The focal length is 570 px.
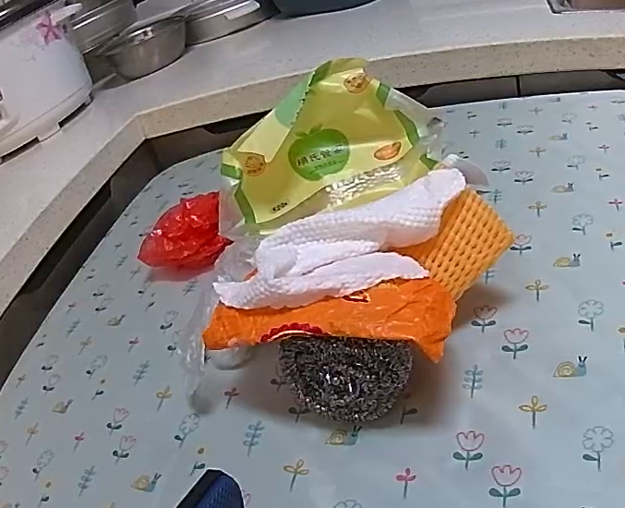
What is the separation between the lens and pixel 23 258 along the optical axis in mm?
551

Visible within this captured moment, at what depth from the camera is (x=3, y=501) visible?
0.362m

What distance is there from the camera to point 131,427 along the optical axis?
0.378 metres

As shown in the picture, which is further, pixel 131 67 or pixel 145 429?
pixel 131 67

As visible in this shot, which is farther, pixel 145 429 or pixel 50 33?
pixel 50 33

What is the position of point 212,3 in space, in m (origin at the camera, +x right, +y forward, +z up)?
(-0.225, 1.061, 0.497)

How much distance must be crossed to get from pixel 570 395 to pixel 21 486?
39.1 cm

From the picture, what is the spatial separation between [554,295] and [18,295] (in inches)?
20.26

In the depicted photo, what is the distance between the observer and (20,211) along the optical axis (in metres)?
0.616

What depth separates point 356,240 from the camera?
33.1 centimetres

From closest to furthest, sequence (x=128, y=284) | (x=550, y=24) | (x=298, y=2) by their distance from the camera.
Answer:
(x=128, y=284) → (x=550, y=24) → (x=298, y=2)

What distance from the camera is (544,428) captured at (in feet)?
0.883

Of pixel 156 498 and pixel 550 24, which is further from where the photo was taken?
pixel 550 24

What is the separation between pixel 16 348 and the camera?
533mm

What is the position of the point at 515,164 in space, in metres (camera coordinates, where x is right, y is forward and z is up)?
(0.180, 0.486, 0.083)

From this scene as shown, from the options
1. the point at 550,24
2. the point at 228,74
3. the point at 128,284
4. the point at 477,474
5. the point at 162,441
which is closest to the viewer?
the point at 477,474

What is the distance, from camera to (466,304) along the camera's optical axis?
36.4 cm

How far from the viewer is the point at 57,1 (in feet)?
2.657

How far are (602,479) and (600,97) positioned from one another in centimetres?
47.4

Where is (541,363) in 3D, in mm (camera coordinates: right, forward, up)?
(130, 304, -63)

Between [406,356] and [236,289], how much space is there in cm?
10.3

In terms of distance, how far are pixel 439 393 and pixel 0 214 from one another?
58.7 centimetres

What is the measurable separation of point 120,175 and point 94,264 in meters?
0.160
